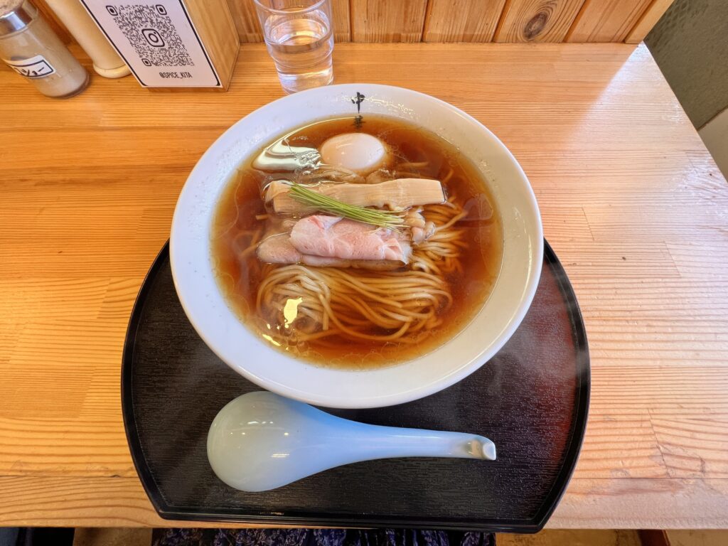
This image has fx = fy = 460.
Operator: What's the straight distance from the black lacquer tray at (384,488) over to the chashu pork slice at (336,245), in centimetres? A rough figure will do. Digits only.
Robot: 14
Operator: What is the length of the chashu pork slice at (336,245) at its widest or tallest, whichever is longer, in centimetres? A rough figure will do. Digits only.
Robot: 10
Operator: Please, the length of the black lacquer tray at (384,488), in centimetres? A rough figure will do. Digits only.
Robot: 25
